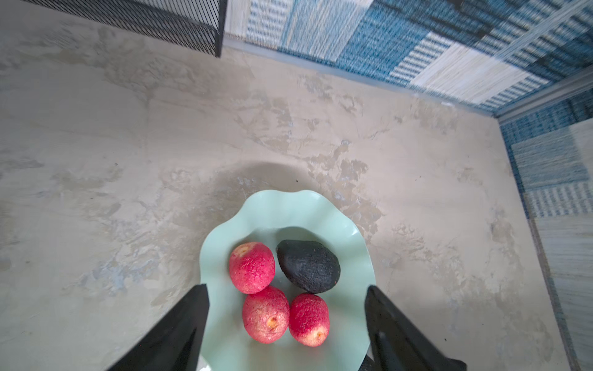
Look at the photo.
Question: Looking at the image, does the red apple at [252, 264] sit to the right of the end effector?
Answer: no

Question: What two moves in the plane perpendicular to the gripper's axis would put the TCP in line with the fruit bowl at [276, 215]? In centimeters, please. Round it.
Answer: left 1cm, down 8cm

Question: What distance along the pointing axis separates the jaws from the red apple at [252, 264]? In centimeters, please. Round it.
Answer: 11cm

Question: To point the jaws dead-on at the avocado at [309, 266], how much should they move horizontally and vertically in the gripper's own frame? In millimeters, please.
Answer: right 32mm, down 121mm

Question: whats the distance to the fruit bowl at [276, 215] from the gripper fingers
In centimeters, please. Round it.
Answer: 19cm

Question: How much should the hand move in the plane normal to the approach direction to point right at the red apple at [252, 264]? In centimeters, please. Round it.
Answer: left 4cm, down 10cm

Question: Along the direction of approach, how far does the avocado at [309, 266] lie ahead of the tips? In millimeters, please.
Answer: 127mm

